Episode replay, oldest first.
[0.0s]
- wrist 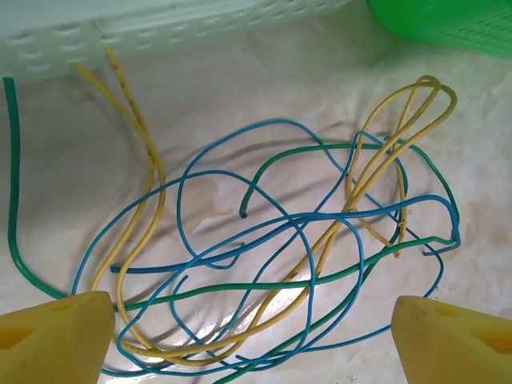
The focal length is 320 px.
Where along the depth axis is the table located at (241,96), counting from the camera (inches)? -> 7.3
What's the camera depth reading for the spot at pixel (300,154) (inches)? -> 7.9
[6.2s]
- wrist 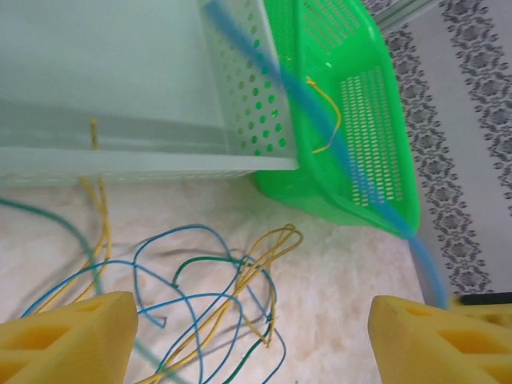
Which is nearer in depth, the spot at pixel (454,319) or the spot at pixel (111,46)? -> spot at pixel (454,319)
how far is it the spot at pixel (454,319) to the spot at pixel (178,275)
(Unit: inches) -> 8.6
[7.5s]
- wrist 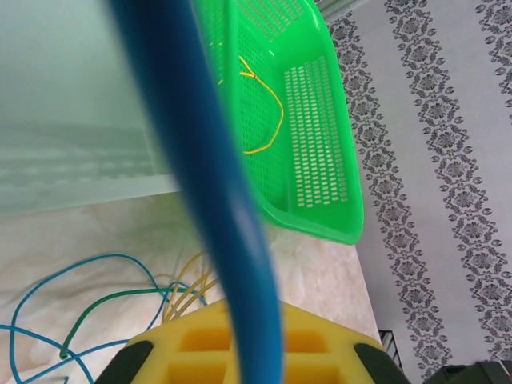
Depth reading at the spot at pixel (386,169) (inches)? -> 26.4
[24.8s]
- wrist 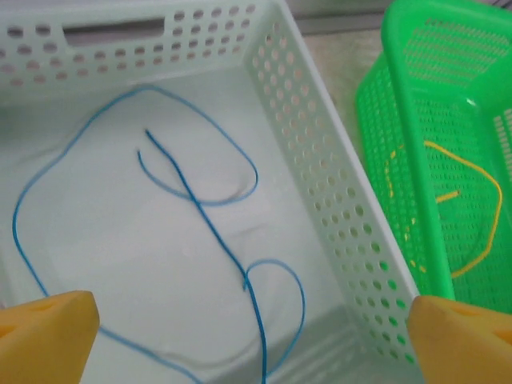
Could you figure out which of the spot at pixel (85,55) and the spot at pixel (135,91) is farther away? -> spot at pixel (135,91)
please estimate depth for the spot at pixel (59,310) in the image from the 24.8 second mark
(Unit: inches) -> 3.1
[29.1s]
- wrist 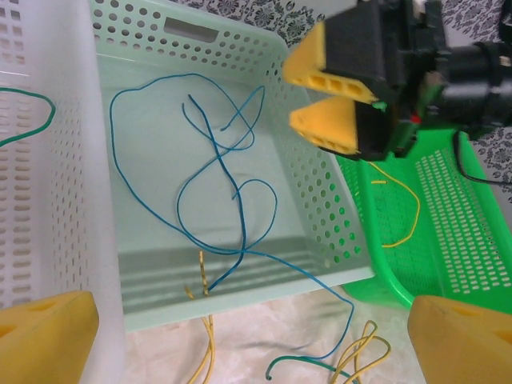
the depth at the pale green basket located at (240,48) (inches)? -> 16.6
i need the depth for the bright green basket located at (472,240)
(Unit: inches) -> 17.6
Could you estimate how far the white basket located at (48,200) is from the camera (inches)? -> 10.0
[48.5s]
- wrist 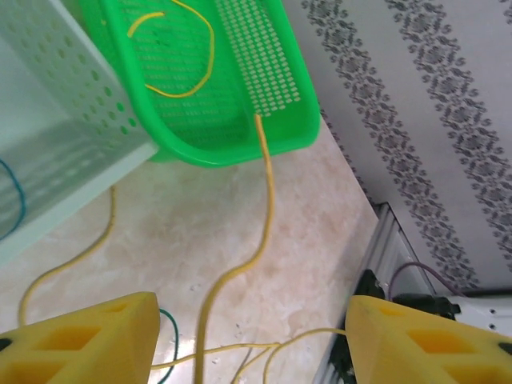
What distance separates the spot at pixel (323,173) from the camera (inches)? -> 22.6
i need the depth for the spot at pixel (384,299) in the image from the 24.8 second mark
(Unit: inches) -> 9.7
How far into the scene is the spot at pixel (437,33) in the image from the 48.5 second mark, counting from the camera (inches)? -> 20.8
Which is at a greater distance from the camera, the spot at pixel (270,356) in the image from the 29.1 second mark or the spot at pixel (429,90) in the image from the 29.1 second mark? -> spot at pixel (270,356) in the image from the 29.1 second mark
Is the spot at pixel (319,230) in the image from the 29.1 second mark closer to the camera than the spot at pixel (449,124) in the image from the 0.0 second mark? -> no
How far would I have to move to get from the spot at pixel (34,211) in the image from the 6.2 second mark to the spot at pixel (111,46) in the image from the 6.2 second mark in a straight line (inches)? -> 6.1
